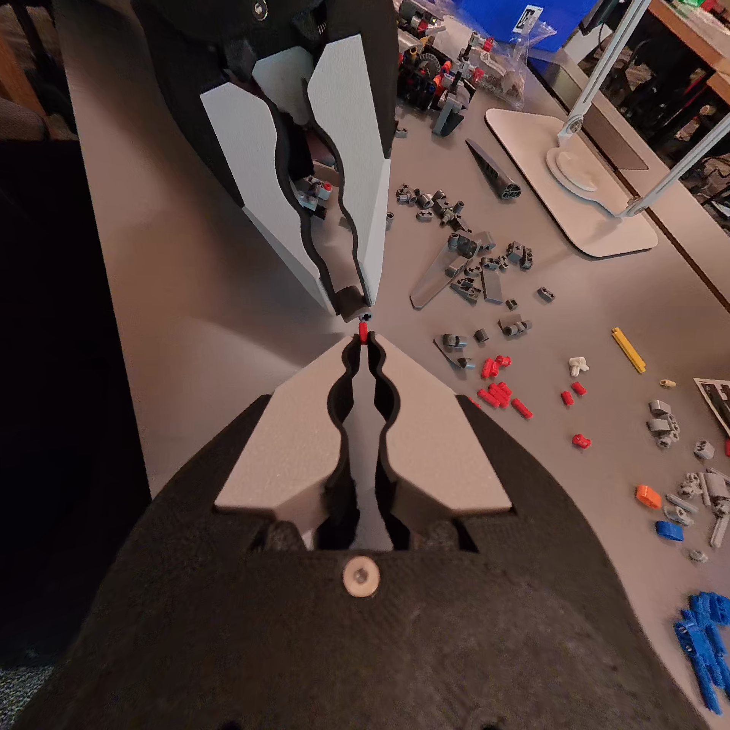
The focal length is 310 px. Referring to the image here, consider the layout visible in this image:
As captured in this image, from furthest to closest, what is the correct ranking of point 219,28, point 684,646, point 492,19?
1. point 492,19
2. point 684,646
3. point 219,28

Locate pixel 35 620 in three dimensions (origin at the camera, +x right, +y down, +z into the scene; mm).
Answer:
(-249, 193, 231)

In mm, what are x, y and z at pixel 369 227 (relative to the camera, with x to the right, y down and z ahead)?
(2, -62, 139)

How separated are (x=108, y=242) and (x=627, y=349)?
383mm

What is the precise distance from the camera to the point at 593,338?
26.4 centimetres

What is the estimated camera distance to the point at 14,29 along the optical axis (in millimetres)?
953

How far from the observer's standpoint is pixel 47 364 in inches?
7.78

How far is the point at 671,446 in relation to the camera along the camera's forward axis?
0.24 meters

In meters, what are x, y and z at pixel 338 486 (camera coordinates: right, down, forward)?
(-0.006, 0.028, 0.071)

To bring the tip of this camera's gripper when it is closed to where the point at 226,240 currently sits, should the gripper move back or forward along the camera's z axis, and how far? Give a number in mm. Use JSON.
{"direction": "forward", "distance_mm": 37}

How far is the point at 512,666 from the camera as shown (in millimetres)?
41

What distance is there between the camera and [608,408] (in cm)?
23.5

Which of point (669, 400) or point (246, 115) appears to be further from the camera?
point (669, 400)

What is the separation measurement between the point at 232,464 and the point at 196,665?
3.7 centimetres

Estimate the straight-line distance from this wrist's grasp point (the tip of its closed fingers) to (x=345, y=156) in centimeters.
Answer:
7.7

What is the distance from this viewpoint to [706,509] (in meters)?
0.22

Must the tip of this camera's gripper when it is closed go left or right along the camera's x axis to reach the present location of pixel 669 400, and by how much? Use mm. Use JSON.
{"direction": "right", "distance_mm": 260}

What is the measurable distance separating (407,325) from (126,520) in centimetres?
27.4

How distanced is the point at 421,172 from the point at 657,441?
0.973 ft

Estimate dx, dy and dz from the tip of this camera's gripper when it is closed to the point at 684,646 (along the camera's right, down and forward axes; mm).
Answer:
(182, 175, 22)

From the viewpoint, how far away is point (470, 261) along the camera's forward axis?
0.25 m

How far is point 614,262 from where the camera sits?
0.33m

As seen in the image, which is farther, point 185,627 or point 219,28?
point 219,28

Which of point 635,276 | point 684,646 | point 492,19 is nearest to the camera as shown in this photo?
point 684,646

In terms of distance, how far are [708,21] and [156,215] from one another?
2.46 metres

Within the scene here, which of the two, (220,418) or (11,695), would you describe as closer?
(220,418)

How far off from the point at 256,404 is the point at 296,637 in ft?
0.19
